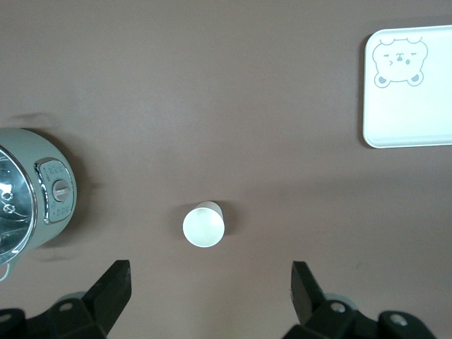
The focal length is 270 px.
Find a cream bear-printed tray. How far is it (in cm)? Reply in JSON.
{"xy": [407, 60], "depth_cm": 52.1}
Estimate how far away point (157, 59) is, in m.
0.539
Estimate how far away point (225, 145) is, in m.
0.561
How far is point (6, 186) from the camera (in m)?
0.497
